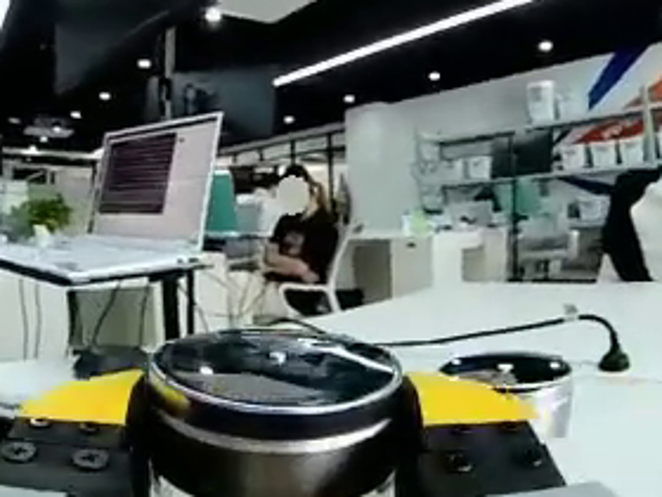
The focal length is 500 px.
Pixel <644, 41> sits 416 cm from the camera.
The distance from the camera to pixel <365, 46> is 452 cm.
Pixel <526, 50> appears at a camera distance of 497 cm.
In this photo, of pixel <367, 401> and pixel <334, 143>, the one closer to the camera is pixel <367, 401>.
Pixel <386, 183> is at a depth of 568 cm.
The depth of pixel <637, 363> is 48 cm.
